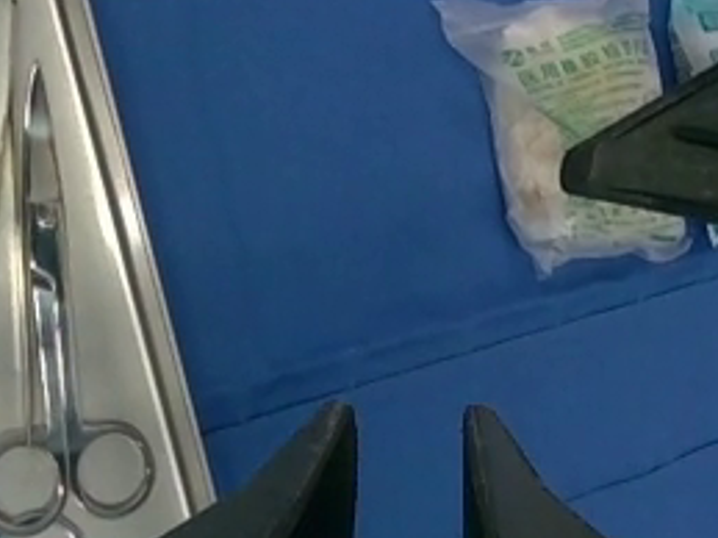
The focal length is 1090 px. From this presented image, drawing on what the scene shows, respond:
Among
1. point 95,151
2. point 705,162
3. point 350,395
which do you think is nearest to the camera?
point 705,162

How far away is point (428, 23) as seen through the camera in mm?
393

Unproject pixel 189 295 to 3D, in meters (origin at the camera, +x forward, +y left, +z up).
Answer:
(0.348, 0.053, -0.008)

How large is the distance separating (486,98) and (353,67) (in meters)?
0.053

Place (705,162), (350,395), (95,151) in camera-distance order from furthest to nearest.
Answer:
(350,395) > (95,151) > (705,162)

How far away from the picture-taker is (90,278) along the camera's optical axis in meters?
0.334

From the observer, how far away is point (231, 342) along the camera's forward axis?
353mm

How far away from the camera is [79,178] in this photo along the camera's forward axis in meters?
0.335

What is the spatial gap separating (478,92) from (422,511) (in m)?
0.153

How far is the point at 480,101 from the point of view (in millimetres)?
401

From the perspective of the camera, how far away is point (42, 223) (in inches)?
12.94

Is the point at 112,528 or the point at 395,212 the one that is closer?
the point at 112,528

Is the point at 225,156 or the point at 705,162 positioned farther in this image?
the point at 225,156

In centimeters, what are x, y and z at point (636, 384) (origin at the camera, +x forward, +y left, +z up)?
(42.5, -11.1, -4.6)

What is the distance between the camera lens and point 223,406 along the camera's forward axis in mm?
351

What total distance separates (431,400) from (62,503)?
0.129m

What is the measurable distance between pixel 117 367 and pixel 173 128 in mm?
77

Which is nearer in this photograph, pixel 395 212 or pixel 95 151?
pixel 95 151

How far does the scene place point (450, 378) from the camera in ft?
1.273

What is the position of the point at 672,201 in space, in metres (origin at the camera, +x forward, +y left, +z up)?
(0.318, -0.094, 0.020)

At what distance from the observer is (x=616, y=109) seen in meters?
0.390

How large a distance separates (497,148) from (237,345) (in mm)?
121

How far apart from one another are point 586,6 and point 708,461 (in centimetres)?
19.1
